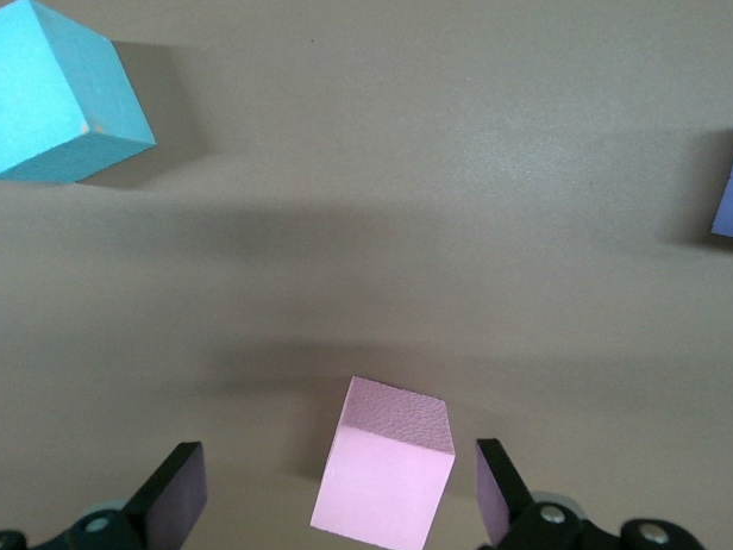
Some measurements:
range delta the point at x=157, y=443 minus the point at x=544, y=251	40mm
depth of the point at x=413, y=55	250mm
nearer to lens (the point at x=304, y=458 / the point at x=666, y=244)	the point at x=666, y=244
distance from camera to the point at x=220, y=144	266mm
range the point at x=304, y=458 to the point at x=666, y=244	254mm
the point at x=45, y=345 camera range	296mm
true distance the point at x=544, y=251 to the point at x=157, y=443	273mm
